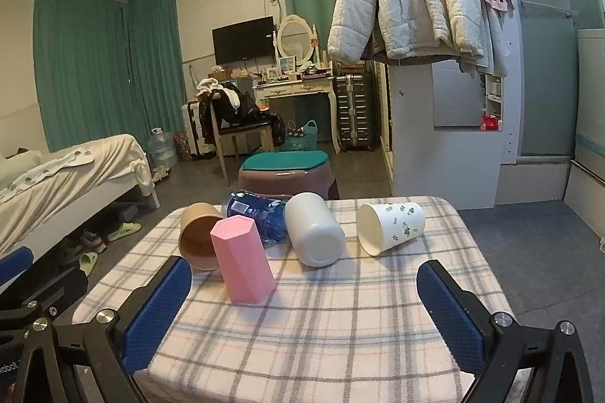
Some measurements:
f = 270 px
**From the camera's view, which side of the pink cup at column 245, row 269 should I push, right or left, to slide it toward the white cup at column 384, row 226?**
left

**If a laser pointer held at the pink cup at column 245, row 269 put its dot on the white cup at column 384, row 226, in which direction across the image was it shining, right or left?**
right

